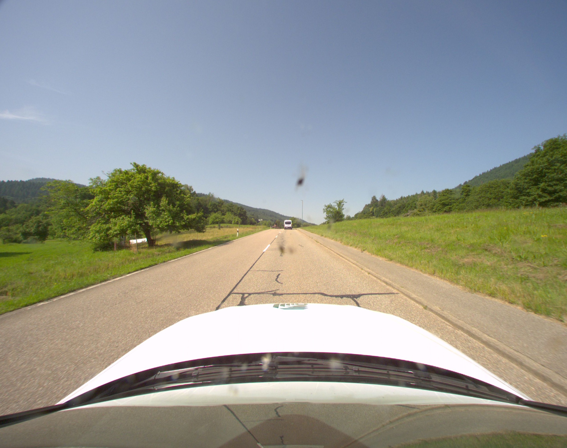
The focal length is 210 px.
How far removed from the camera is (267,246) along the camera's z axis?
15.0 m

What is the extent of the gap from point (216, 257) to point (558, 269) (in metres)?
10.7

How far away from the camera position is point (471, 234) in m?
6.88

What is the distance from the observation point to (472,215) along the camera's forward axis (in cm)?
982

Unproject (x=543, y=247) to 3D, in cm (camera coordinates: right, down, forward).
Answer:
(584, 56, 484)

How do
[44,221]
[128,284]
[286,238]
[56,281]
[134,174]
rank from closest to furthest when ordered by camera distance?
[128,284]
[56,281]
[134,174]
[286,238]
[44,221]

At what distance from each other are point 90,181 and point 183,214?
74.6 ft

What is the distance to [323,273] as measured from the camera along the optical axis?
21.5 feet

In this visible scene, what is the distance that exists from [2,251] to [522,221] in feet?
332

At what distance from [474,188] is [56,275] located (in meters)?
91.9

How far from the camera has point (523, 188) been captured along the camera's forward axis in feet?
113

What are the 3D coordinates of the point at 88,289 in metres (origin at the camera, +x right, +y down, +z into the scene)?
(-5.05, 1.68, 5.39)

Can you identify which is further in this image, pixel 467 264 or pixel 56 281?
pixel 56 281

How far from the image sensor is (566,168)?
100 ft

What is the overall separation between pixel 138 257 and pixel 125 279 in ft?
17.9

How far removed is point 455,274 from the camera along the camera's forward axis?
5137mm

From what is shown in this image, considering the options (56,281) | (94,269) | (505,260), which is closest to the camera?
(505,260)

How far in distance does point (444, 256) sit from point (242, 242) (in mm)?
14969

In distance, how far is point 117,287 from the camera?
5.59 metres

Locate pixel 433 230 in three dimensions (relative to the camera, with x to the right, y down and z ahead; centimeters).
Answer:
(621, 33, 906)

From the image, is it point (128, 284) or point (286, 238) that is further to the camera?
point (286, 238)

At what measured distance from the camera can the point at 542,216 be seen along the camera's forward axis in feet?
21.9
